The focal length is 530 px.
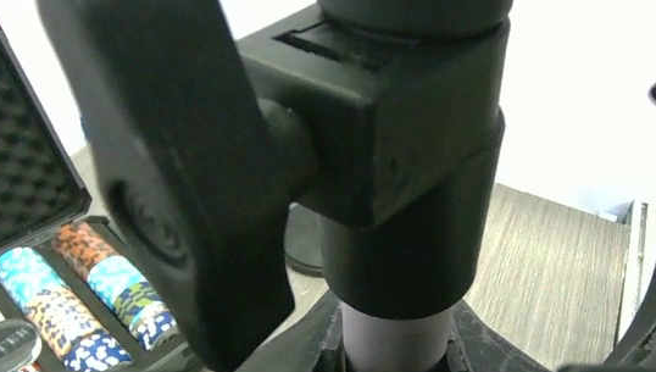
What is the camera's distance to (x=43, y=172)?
0.565m

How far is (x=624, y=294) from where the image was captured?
0.549 m

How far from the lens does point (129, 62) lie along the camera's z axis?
4.4 centimetres

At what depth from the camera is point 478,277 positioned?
22.63 inches

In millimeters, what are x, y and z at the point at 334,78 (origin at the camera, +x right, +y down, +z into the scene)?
(1, -11, 56)

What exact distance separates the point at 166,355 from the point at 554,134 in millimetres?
522

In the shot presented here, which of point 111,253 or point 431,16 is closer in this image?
point 431,16

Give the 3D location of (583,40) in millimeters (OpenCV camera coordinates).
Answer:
(293, -167, 581)

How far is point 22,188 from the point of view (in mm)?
557

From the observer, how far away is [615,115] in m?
0.616

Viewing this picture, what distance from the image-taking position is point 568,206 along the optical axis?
0.664m

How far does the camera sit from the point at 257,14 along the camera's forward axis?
2.571 ft

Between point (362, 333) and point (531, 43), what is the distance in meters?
0.605

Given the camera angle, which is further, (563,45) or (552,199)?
(552,199)

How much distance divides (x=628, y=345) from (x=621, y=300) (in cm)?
46.2

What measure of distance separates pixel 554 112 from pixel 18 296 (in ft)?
1.981

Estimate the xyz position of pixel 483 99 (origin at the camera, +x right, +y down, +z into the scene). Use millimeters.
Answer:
(19, -11, 64)

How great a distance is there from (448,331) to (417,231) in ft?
0.093

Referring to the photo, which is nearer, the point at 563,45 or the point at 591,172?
the point at 563,45

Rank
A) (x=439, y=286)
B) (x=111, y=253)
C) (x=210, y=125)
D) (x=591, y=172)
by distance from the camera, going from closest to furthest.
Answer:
(x=210, y=125) < (x=439, y=286) < (x=111, y=253) < (x=591, y=172)

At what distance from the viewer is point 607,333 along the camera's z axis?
512 mm

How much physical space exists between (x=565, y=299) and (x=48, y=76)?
2.242 feet

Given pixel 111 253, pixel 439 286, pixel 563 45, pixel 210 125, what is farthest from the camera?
pixel 563 45
